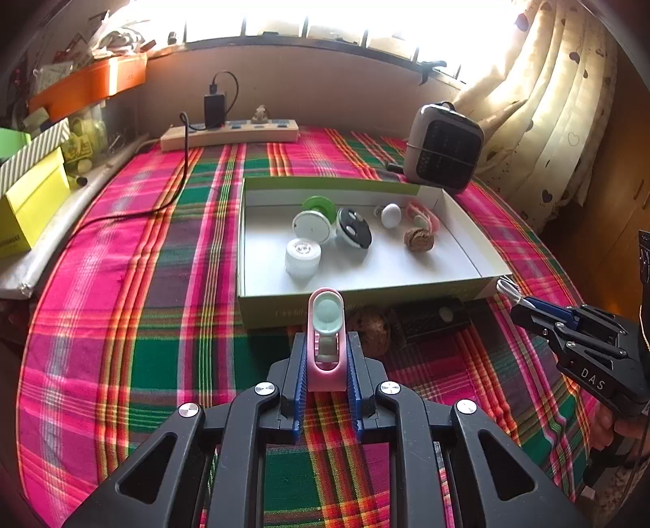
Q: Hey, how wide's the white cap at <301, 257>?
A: 1.0 in.
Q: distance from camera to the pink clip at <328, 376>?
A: 3.9 in.
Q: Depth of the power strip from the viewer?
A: 14.6 in.
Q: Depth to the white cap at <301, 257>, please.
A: 7.0 in.
